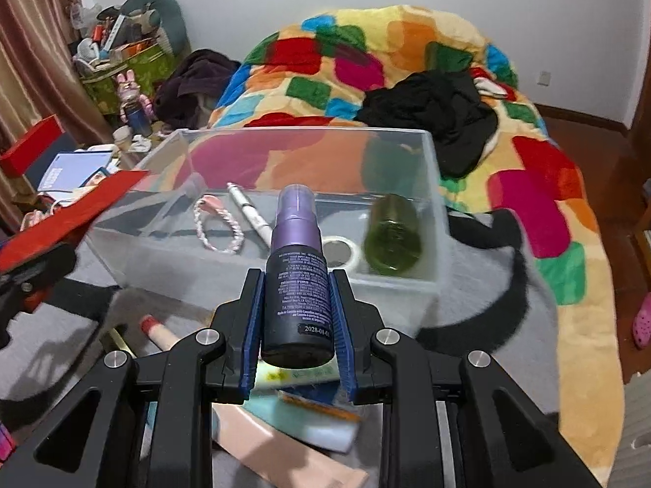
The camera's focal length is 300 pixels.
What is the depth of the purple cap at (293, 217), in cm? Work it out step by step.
Actual size ≈ 1.8 cm
Endpoints: (276, 217), (317, 218)
Apparent size = √((317 − 276)² + (218 − 217)²) = 41 px
Distance from the camera = focal length × actual size ÷ apparent size = 300 × 1.8 ÷ 41 = 13.2 cm
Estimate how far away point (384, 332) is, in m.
0.075
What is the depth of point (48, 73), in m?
1.232
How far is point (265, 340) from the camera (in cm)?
8.9
